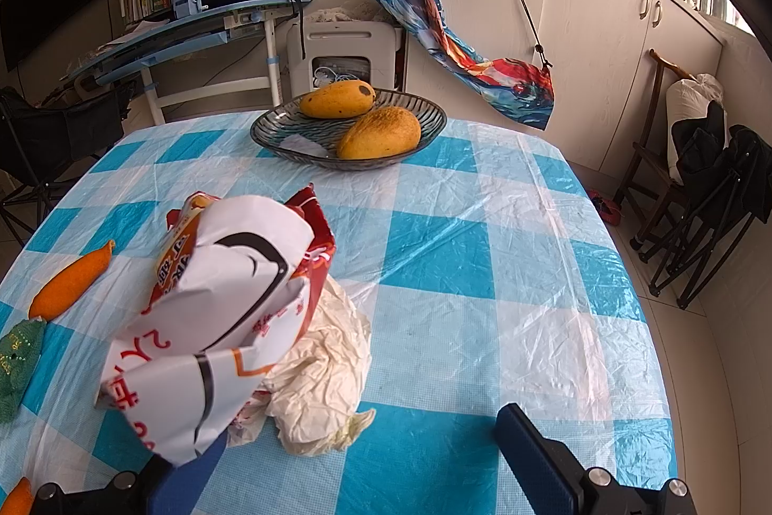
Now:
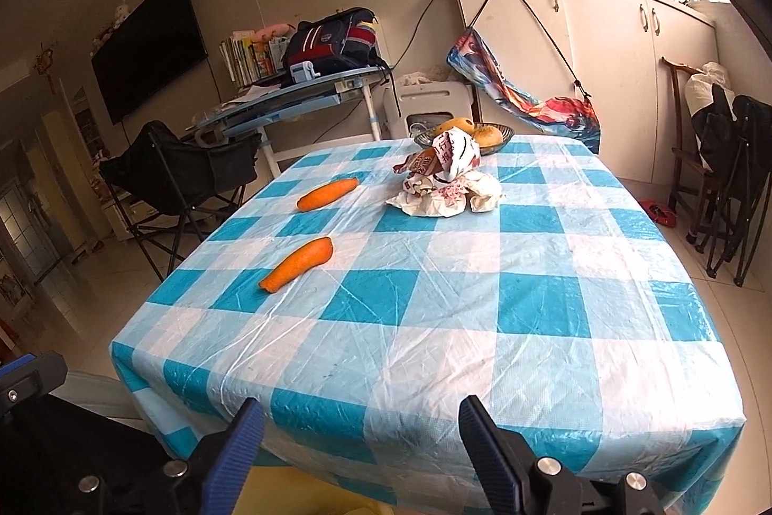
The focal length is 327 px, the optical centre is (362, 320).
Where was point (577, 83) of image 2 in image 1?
[538, 48]
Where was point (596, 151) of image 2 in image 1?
[543, 128]
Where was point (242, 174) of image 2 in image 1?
[106, 134]
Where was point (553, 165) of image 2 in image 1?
[515, 220]
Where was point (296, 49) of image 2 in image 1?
out of view
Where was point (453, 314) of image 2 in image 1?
out of view
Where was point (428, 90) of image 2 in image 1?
[345, 29]
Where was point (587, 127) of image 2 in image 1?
[538, 99]
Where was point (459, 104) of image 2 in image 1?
[382, 48]
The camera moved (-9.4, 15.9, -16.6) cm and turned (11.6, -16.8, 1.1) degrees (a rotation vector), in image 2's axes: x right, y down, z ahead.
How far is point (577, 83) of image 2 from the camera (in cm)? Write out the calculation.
In image 1: (538, 48)
Lens distortion: too large to triangulate
Depth ≈ 74.4 cm
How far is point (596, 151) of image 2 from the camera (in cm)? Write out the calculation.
In image 1: (543, 128)
Lens distortion: too large to triangulate
Depth ≈ 87.0 cm
